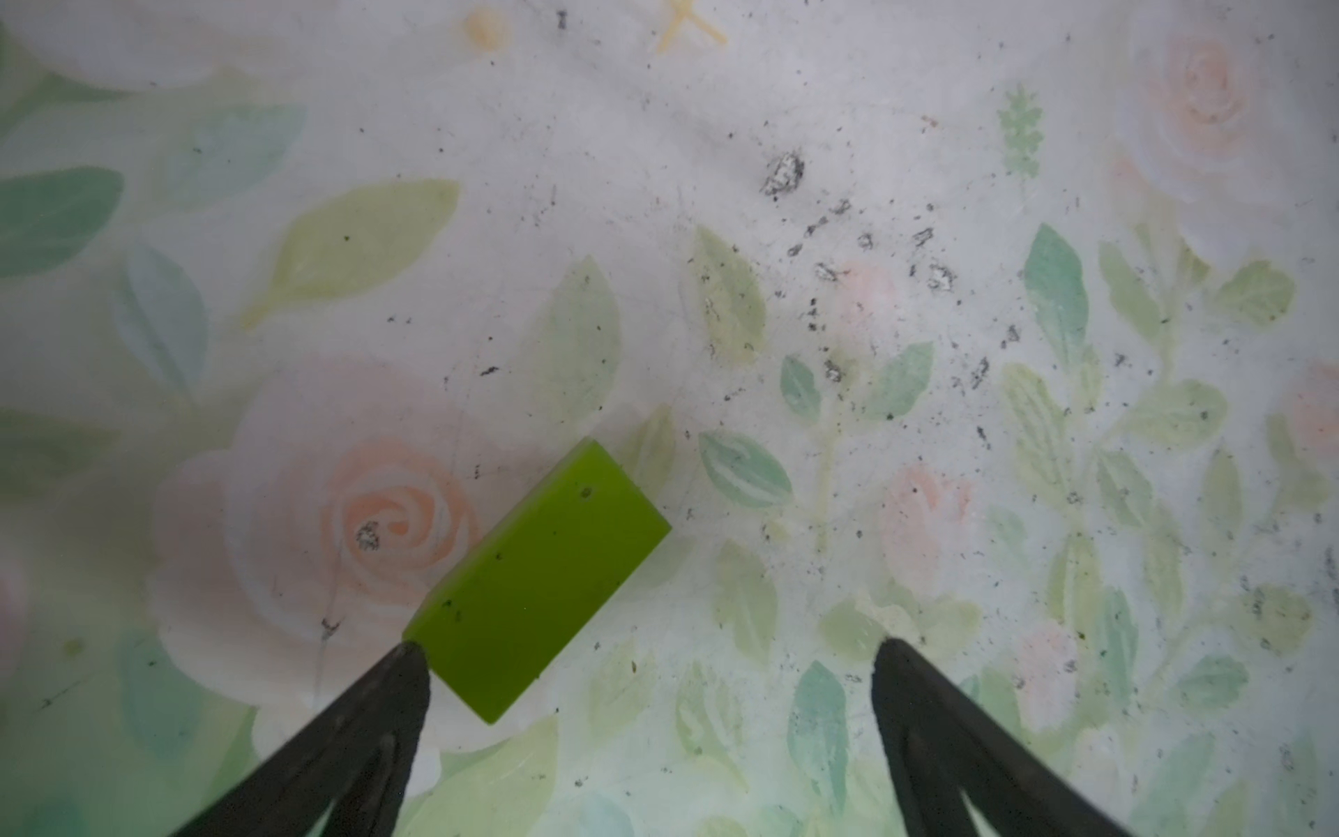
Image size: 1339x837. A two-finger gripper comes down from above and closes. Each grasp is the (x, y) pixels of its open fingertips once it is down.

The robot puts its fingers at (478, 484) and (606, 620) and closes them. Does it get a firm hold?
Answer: Yes

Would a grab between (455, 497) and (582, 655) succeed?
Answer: Yes

